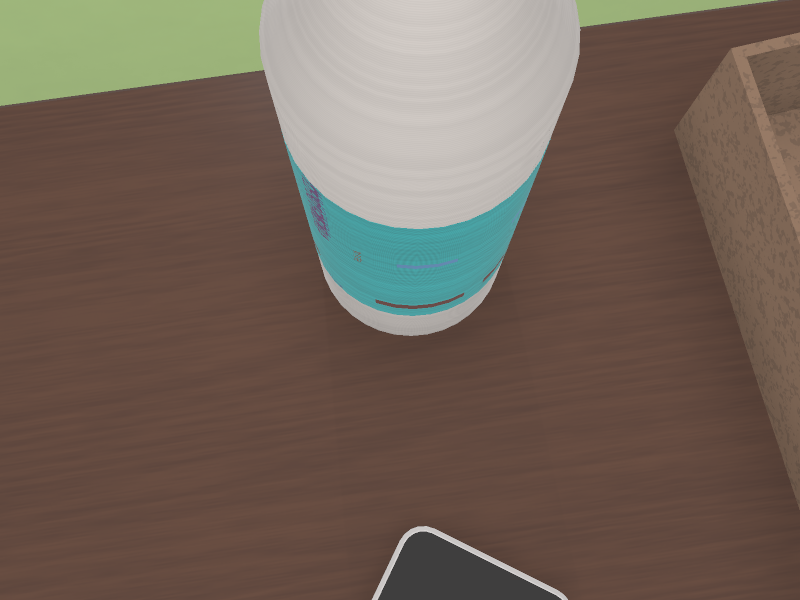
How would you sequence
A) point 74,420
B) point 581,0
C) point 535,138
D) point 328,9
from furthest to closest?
1. point 581,0
2. point 74,420
3. point 535,138
4. point 328,9

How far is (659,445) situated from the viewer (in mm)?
397

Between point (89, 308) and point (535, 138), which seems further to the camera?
point (89, 308)

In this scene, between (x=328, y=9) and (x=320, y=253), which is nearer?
(x=328, y=9)

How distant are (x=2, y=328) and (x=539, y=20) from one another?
0.29 m

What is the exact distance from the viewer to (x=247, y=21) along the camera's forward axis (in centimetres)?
99.7

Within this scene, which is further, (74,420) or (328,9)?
(74,420)

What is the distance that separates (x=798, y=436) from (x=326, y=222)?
207 millimetres

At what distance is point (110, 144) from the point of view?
425mm

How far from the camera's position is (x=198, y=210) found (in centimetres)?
41.9

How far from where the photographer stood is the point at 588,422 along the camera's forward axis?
1.309 ft

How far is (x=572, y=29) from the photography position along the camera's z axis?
227 mm

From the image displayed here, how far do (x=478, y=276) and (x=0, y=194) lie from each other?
0.707ft

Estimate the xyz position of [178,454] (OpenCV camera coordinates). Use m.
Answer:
(-0.089, 0.062, 0.396)

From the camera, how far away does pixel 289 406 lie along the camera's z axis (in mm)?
400

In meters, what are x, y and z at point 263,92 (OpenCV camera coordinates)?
(-0.059, -0.090, 0.431)

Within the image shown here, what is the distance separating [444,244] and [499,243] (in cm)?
4.2

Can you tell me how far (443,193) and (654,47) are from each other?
0.24 m

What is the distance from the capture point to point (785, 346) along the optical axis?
14.51 inches

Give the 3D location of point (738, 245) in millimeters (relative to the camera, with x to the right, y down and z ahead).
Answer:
(133, -21, 389)

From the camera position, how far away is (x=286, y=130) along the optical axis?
0.796ft

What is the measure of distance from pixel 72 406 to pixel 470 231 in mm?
207

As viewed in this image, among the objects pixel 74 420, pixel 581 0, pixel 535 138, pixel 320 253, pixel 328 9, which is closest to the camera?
pixel 328 9
